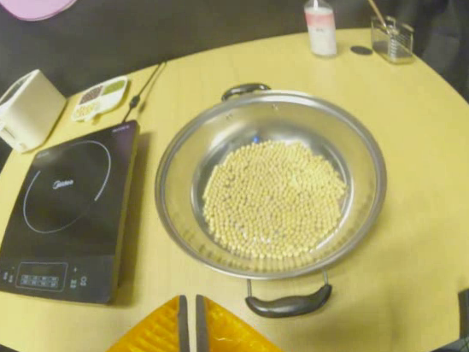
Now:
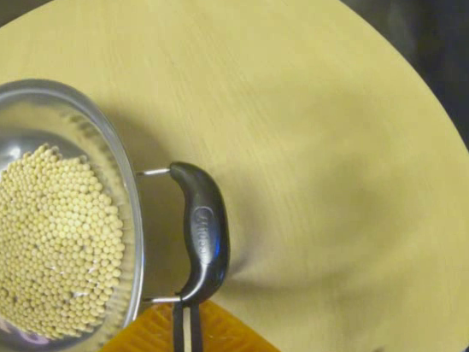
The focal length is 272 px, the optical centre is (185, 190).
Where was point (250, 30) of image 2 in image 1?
[387, 89]
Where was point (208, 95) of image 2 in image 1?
[375, 122]
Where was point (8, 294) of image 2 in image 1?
[251, 223]
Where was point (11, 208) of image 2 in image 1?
[262, 166]
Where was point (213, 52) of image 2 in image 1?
[372, 100]
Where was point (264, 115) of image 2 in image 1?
[403, 135]
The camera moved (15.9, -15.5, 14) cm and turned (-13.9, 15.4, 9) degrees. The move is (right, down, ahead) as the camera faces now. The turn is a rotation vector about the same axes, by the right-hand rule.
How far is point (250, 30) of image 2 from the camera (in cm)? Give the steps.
Same point in image 1: (387, 89)
Lens distortion: too large to triangulate
Estimated depth ≈ 25.8 cm
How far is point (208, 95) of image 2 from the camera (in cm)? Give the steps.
Same point in image 1: (375, 122)
Lens distortion: too large to triangulate
Estimated depth ≈ 23.7 cm
